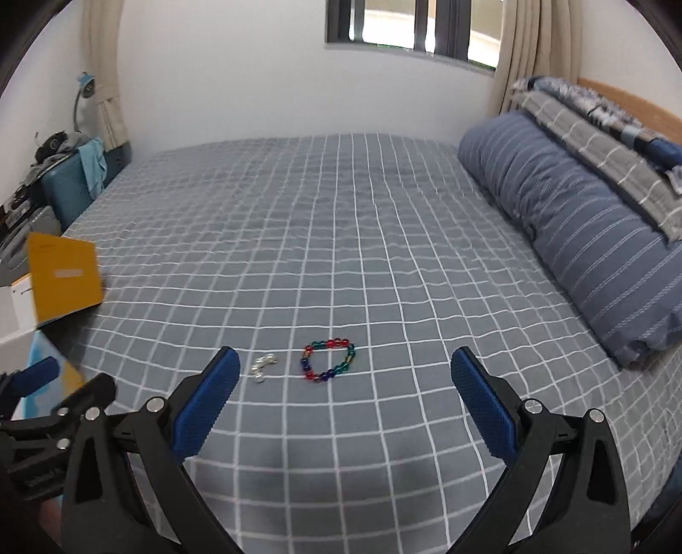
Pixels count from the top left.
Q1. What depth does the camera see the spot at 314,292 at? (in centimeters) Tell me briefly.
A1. The distance from the camera to the spot at 314,292 is 39.7 centimeters.

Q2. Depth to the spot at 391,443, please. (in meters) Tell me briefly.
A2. Seen from the camera, the spot at 391,443 lies at a depth of 0.226 meters.

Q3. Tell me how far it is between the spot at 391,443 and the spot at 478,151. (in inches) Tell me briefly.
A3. A string stretched from the spot at 391,443 to the spot at 478,151 would measure 32.3 inches.

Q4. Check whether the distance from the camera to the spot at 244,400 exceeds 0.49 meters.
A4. no

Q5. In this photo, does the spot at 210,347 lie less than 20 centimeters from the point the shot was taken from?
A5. no

